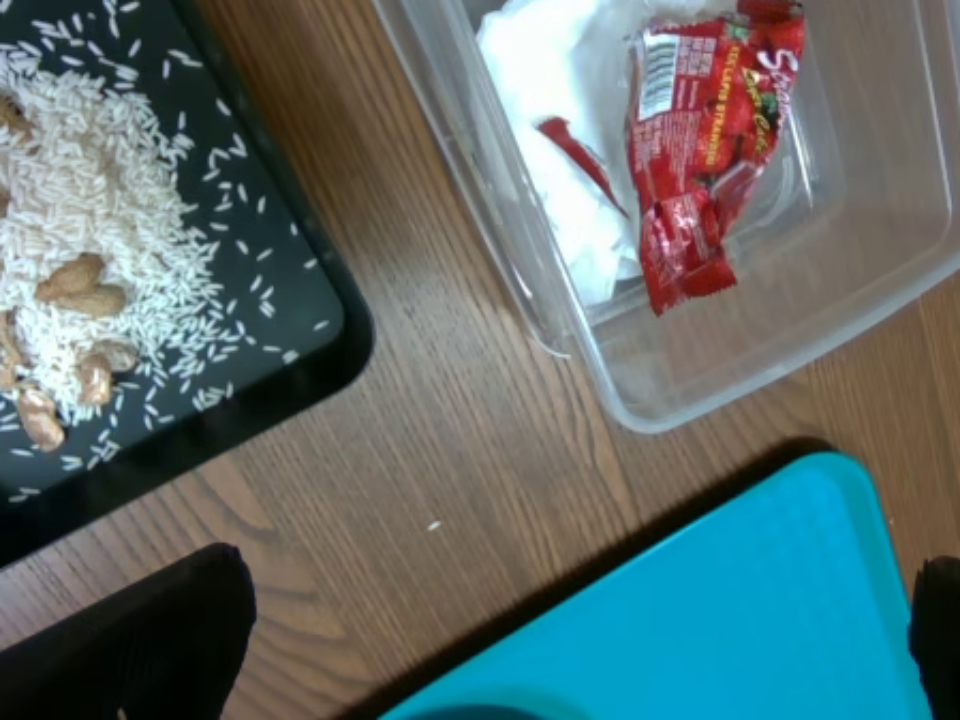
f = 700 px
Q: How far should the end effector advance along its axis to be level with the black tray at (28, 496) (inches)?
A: approx. 5.8 in
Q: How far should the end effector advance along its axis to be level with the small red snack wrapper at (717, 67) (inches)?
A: approx. 8.5 in
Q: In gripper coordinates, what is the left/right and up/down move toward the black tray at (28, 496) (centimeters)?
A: 22.2 cm left / 10.5 cm down
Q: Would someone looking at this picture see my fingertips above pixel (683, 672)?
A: yes
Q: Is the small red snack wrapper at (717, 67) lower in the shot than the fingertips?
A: no
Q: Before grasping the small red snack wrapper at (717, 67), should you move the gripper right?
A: yes
